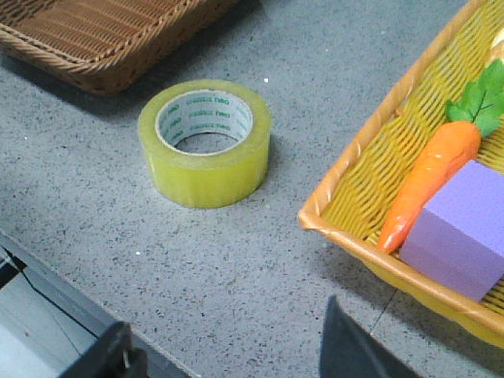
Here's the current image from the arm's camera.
Operator: The tape — how far ahead of the fingertips along the approach axis (m)? Roughly is fine. Digits only.
Robot: 0.35
Operator: Please estimate how far the purple block lies ahead of the gripper tips along its pointing axis. (Unit: m) Roughly is fine. Digits only.
Robot: 0.18
Operator: Sideways adjustment for the tape (m)? Roughly is fine. Digits only. Use signs: + is right.
Robot: -0.03
Operator: Relative to the hand, does the purple block fall on the left or right?
Robot: right
Operator: Which direction, up or down in its own view, must the hand go to point right at the tape?
Robot: up
